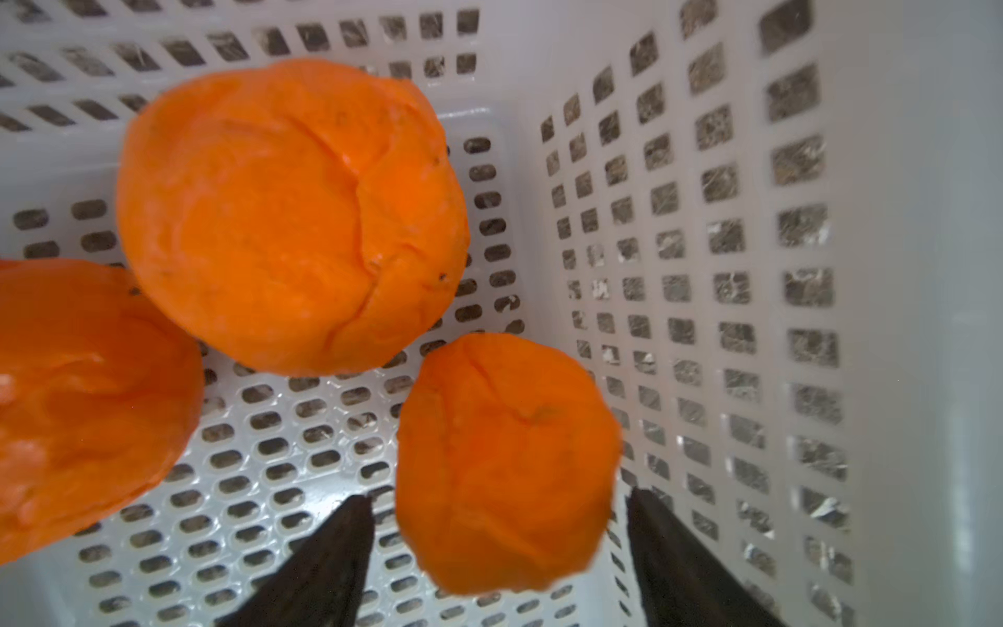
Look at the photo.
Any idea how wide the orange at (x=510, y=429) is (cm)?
5.5 cm.
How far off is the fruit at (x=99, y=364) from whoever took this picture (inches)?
3.0 in.
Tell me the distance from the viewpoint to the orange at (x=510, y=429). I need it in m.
0.085 m.
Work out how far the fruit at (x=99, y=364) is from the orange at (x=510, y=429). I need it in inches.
3.6 in.
